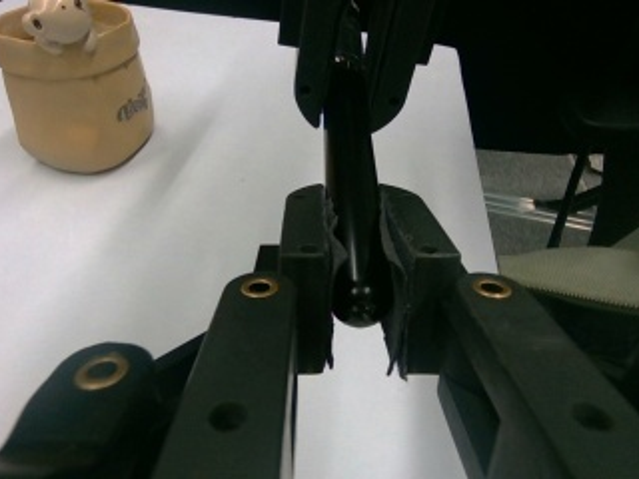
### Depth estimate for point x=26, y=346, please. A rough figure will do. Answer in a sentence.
That's 18 centimeters.

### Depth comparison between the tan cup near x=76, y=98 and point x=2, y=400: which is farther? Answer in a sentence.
My answer is the tan cup near x=76, y=98.

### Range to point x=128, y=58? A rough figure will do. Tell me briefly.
Around 25 centimeters.

